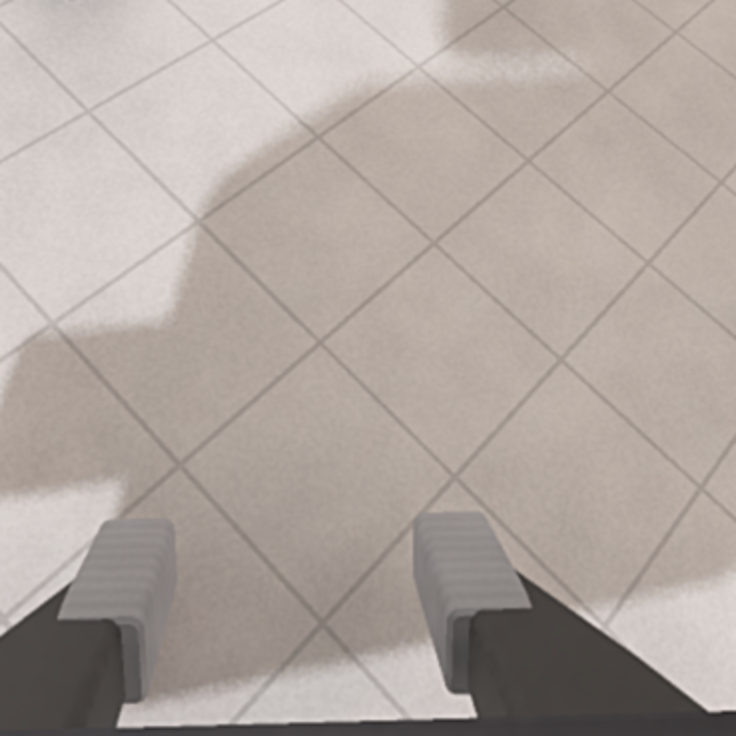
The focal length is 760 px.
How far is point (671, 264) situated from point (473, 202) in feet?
0.13

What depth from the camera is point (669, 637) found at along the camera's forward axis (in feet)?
0.39

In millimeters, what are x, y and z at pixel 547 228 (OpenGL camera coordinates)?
(33, 26, -142)

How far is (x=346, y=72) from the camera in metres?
0.14

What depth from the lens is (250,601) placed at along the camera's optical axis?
106 mm

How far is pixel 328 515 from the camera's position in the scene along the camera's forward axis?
0.11m

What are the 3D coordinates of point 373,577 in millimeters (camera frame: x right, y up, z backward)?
(1, -30, -111)

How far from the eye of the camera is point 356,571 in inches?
4.36

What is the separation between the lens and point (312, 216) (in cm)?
13.1

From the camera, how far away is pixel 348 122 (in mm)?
140

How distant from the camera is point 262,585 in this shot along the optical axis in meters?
0.11

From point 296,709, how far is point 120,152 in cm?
9.1

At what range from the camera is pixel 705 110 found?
16.5 centimetres

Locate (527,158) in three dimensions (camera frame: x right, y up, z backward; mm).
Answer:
(31, 41, -148)
